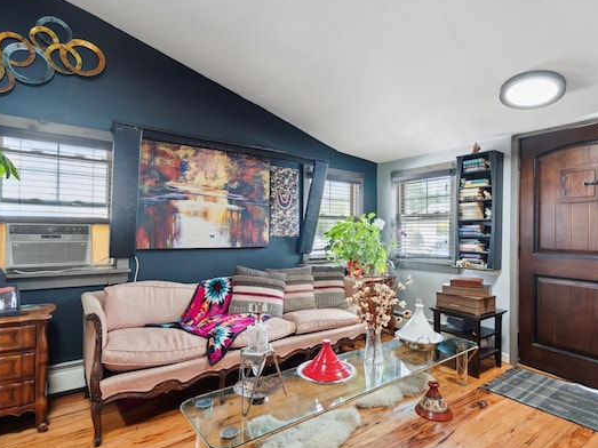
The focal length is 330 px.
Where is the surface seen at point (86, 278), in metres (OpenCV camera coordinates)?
(-1.60, 0.41, 2.62)

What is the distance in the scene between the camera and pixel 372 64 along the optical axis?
248cm

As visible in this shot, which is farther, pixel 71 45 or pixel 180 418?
pixel 71 45

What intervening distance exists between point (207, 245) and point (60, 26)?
6.36ft

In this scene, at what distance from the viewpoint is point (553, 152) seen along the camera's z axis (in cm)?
271

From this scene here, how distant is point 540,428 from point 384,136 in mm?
2762

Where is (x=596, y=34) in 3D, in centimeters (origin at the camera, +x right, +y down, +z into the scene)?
(167, -106, 178)

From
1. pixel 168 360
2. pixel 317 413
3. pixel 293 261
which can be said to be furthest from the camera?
pixel 293 261

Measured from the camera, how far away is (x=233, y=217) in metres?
3.23

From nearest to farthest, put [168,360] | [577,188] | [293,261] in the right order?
[168,360], [577,188], [293,261]

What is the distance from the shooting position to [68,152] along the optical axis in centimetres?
261

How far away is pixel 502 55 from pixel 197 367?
2.84 m

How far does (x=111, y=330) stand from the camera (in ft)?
7.96

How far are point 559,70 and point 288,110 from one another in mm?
2216

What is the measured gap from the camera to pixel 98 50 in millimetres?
2663

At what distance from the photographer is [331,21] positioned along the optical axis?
2166 millimetres

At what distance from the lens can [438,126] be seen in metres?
3.11

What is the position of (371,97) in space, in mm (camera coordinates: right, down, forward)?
(641, -1110, 2902)

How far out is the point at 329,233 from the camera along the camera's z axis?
3625 mm

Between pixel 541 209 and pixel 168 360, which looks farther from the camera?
pixel 541 209

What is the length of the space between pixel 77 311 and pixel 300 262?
6.67 ft

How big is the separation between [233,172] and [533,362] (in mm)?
3238
